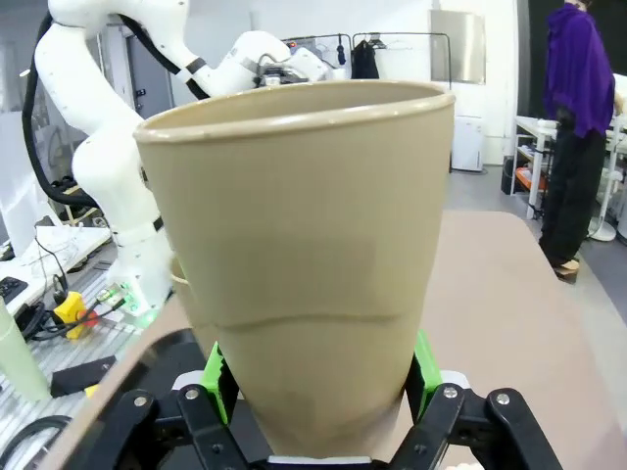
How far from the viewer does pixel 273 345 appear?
3.38 inches

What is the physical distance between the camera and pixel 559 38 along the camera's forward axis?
135.7 cm

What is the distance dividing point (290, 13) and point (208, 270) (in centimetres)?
396.3

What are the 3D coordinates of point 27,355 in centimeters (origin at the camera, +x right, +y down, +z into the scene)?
(-51.9, 19.9, 46.0)

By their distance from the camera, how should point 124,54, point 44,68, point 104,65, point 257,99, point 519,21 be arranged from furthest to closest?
point 124,54 → point 519,21 → point 104,65 → point 44,68 → point 257,99

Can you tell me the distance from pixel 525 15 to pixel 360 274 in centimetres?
427.3

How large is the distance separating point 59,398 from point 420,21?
12.808 ft

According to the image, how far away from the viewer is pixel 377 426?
118 millimetres

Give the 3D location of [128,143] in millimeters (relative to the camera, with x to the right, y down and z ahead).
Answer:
(-332, -177, 545)

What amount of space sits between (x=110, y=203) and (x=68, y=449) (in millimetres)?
425

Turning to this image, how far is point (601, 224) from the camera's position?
2.06m

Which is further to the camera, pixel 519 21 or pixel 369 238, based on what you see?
pixel 519 21

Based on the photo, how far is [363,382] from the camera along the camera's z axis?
98 millimetres

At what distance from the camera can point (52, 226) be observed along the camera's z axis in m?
0.99

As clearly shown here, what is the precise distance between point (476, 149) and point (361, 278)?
379.5 centimetres

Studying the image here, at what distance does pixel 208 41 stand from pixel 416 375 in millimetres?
4241

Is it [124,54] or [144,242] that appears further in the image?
[124,54]

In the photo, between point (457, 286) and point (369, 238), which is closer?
point (369, 238)

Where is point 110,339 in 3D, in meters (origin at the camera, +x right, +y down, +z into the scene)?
(-0.429, 0.195, 0.629)

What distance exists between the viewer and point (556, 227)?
1746 millimetres

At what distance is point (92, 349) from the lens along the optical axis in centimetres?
60.6

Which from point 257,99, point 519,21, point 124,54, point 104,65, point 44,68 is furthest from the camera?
point 124,54

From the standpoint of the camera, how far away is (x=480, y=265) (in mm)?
519
